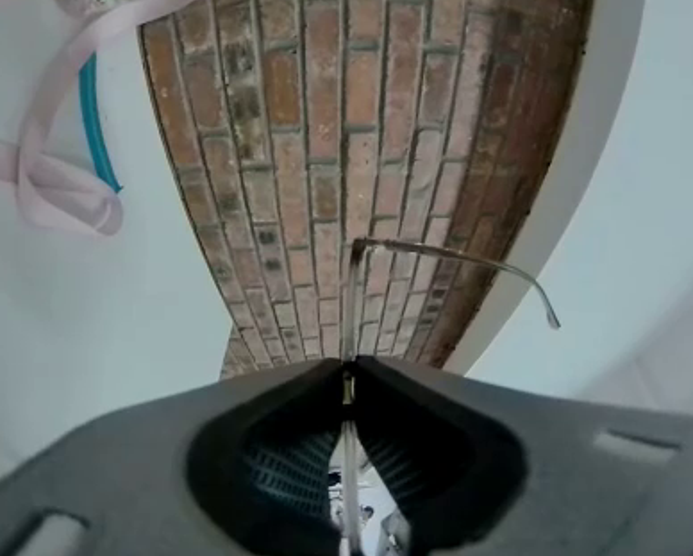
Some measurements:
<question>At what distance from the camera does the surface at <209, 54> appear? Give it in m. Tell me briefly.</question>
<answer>The surface at <209, 54> sits 0.277 metres from the camera.</answer>
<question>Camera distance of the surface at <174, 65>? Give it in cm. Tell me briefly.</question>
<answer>The estimated depth of the surface at <174, 65> from the camera is 27.9 centimetres.</answer>
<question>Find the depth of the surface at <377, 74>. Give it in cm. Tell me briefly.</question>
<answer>The distance from the camera to the surface at <377, 74> is 32.0 centimetres.</answer>
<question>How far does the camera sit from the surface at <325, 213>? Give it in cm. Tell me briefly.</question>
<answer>The camera sees the surface at <325, 213> at a depth of 50.0 centimetres.</answer>
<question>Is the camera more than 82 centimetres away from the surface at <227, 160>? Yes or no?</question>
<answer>no</answer>
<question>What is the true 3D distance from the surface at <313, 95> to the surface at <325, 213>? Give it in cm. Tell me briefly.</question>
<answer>Going straight from the surface at <313, 95> to the surface at <325, 213> covers 21.7 centimetres.</answer>
